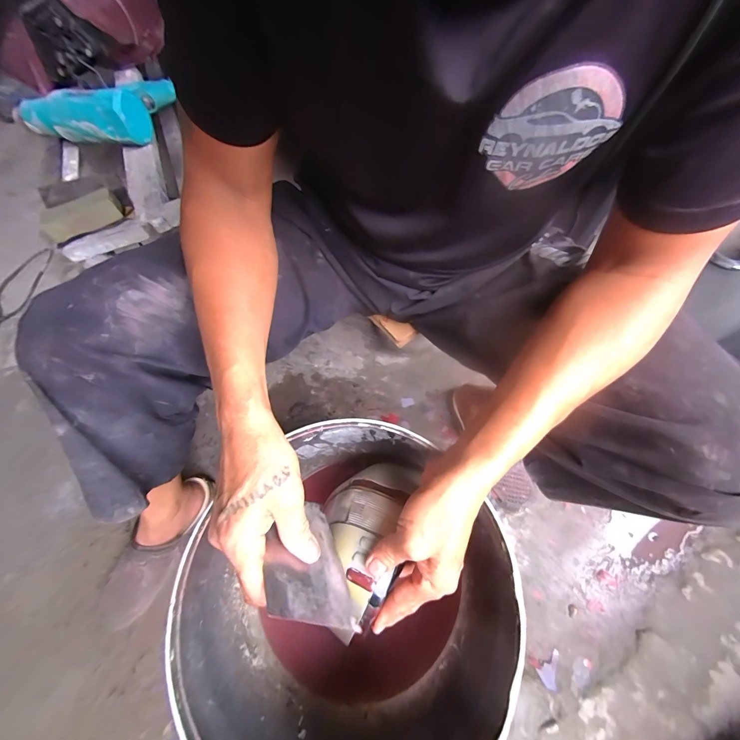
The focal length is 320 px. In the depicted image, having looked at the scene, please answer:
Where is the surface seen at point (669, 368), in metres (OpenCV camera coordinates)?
(0.258, -0.001, 0.272)

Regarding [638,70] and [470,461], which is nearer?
[638,70]

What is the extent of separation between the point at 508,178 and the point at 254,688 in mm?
526

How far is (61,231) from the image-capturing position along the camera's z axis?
442 mm

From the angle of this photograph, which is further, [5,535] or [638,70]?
[5,535]

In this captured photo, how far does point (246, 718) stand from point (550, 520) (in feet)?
1.885

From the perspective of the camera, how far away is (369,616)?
285mm

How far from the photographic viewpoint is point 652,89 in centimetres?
17.7

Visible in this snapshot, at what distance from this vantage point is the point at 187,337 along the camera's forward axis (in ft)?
1.138

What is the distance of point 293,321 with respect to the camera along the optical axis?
1.468 ft

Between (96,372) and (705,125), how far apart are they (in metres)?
0.497

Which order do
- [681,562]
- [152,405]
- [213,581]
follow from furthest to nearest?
[681,562] > [152,405] > [213,581]

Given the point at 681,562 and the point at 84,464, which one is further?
the point at 681,562

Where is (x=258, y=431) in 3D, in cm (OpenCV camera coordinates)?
(-9.0, 5.0, 25.6)

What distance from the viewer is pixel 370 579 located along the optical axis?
11.20 inches

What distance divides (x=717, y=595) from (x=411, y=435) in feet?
2.253

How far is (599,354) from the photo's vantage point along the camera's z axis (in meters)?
0.264

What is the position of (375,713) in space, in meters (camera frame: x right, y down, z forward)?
(0.006, 0.385, 0.354)

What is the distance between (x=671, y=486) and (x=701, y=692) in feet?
1.865

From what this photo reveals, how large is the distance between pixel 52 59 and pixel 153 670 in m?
1.148

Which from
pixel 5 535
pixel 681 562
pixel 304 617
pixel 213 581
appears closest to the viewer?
pixel 304 617

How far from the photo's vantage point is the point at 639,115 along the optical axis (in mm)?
191

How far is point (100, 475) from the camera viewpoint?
0.370 m
